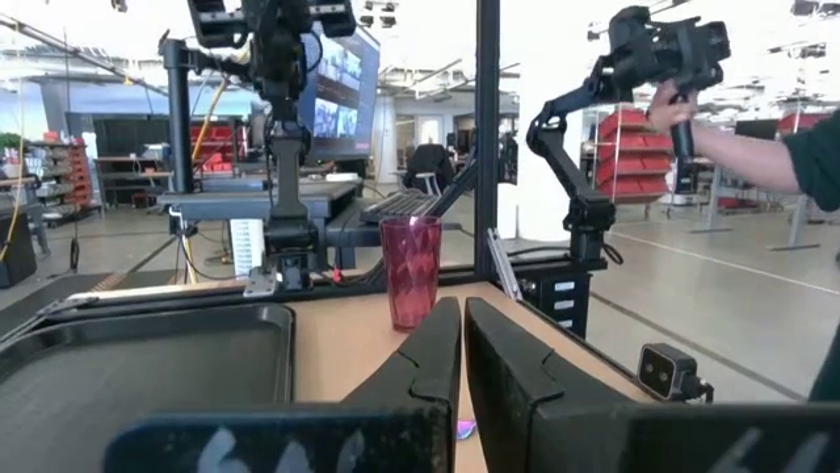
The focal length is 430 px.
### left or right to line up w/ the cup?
Left

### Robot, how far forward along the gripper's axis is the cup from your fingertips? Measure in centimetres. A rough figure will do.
40 cm

